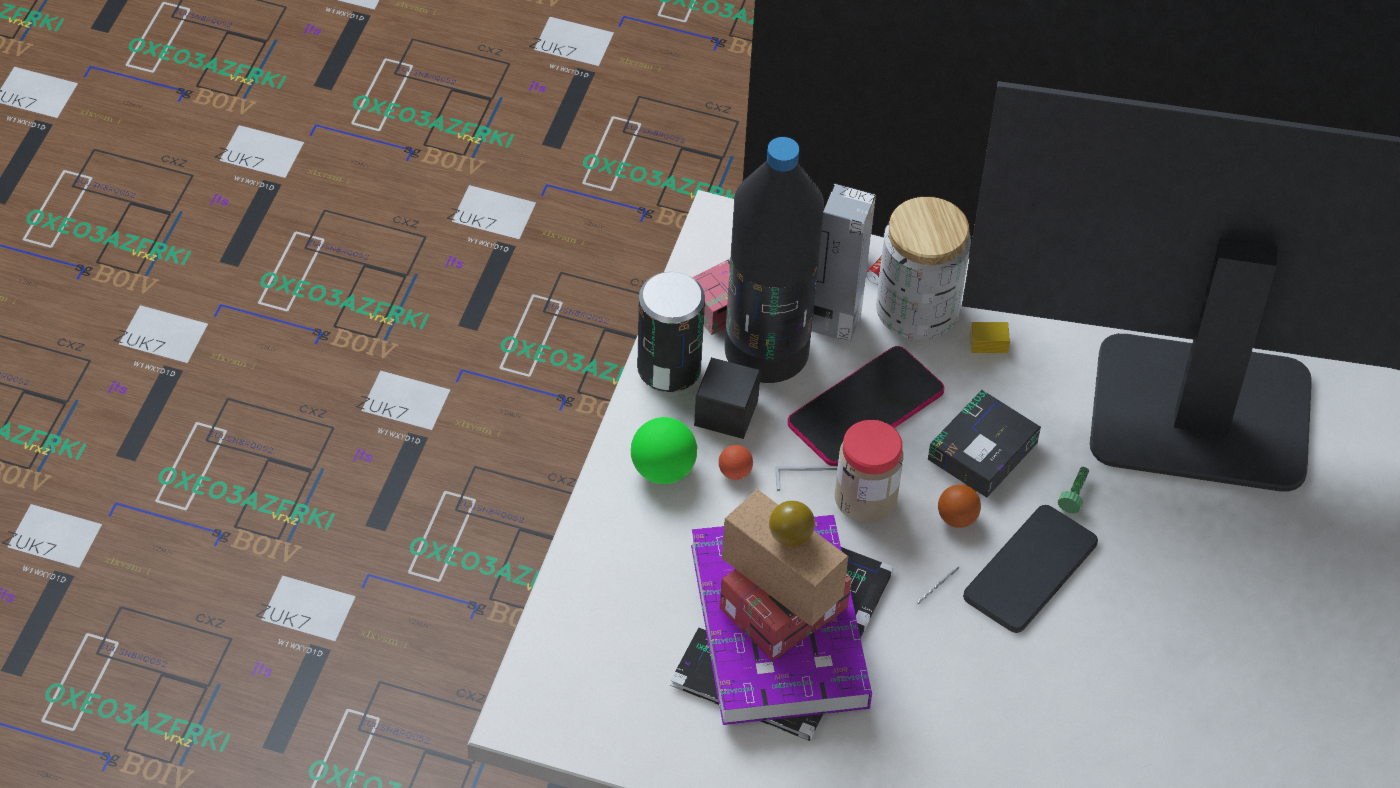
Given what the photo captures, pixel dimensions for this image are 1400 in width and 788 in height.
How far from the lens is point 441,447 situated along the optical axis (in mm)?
4108

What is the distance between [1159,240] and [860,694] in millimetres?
521

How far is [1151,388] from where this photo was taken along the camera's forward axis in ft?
10.25

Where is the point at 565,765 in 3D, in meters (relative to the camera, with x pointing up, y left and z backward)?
(-0.347, 0.126, -2.845)

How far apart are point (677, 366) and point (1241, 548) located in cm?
59.1

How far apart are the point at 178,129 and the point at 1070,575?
6.298 ft

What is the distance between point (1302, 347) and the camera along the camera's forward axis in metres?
3.01

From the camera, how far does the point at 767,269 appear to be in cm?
298.1

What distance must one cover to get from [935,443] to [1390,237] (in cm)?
49.5

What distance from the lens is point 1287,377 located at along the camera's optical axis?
123.63 inches

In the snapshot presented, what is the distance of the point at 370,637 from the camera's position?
12.865 feet

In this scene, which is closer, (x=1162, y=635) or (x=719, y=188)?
(x=1162, y=635)

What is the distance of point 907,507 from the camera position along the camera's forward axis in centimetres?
303.7

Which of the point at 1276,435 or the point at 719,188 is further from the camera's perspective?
the point at 719,188

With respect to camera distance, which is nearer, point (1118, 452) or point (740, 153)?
point (1118, 452)

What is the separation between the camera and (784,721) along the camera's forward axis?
287.0cm

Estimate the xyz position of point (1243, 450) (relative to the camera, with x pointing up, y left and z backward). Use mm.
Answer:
(-57, -550, -3081)
